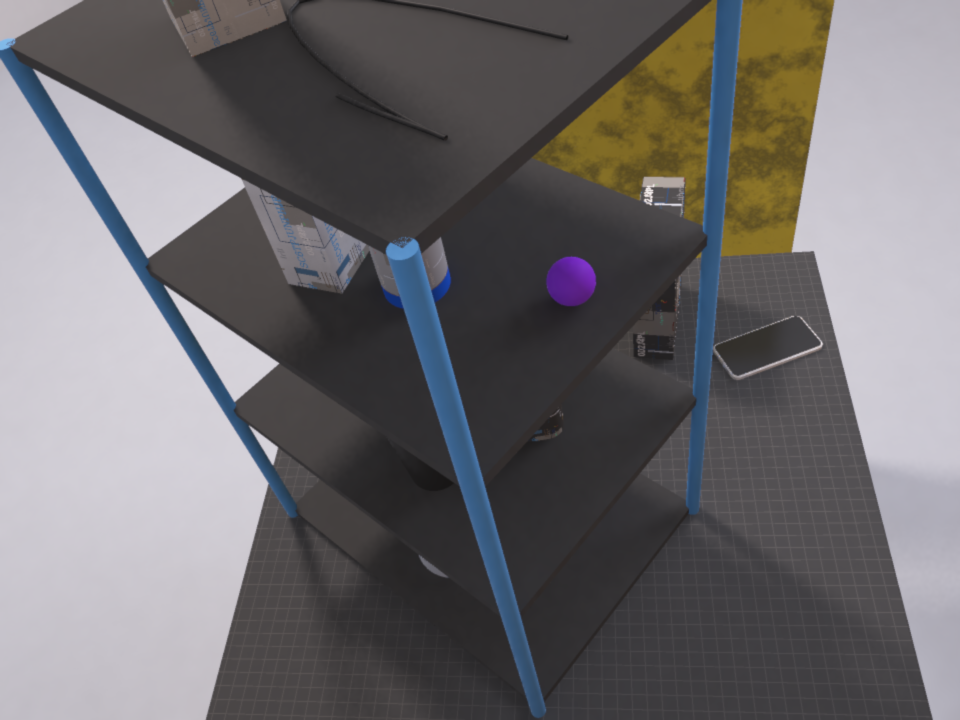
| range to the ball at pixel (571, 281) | 67.8cm |
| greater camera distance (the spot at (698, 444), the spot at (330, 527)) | the spot at (330, 527) |
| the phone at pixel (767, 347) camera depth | 123.4cm |
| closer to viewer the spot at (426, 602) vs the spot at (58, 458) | the spot at (426, 602) |
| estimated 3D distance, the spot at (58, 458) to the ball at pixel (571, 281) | 213.9cm |
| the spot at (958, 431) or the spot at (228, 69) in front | the spot at (228, 69) |
